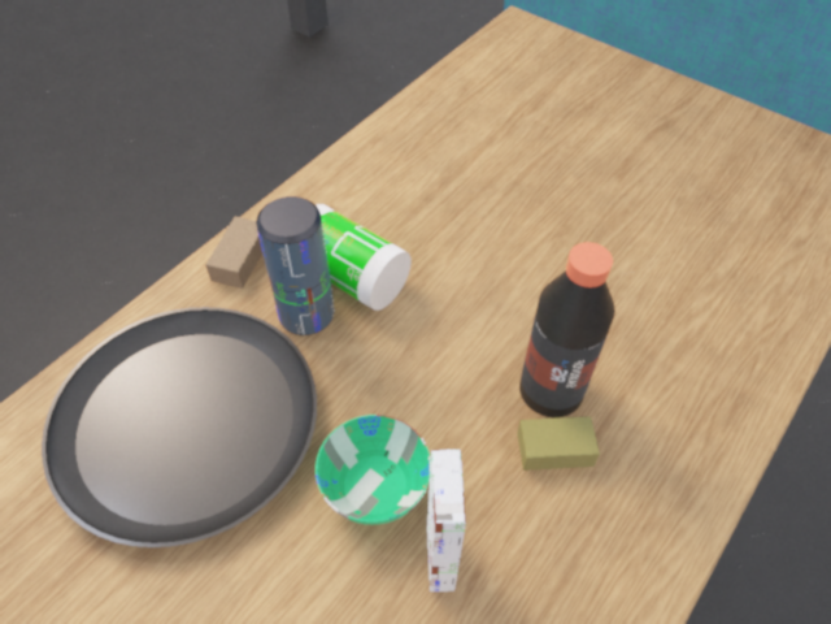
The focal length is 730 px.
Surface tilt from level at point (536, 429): 0°
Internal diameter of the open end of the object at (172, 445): 219 millimetres
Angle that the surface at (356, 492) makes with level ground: 0°
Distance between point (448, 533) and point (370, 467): 163 millimetres
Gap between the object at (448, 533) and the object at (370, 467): 10 millimetres
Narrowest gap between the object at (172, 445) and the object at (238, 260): 38 millimetres
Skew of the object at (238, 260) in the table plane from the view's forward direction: 16°
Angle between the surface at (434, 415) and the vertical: 90°
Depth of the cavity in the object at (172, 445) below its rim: 13 millimetres
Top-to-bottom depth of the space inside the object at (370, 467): 35 millimetres
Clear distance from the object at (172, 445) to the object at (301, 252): 9 millimetres
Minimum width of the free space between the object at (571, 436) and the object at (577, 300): 13 millimetres
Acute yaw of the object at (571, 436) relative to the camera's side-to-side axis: 4°
